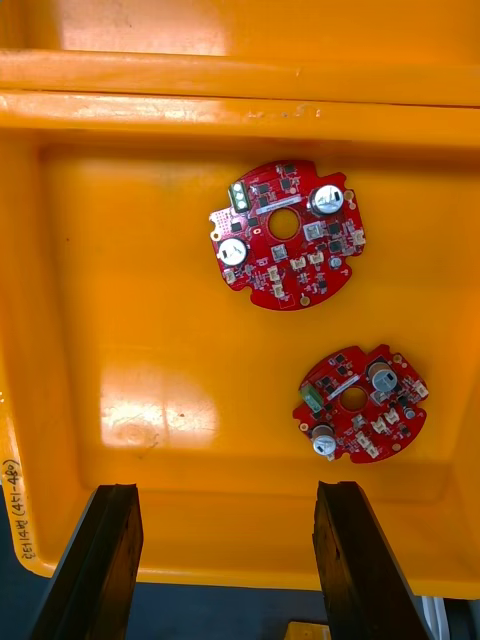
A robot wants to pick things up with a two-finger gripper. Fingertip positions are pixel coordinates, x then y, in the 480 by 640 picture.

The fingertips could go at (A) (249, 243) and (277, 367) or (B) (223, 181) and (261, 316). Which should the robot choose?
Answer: B

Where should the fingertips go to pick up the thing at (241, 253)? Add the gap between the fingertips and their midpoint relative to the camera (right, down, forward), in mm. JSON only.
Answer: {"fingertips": [[311, 164], [321, 307]], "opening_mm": 90, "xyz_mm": [54, -44, 246]}

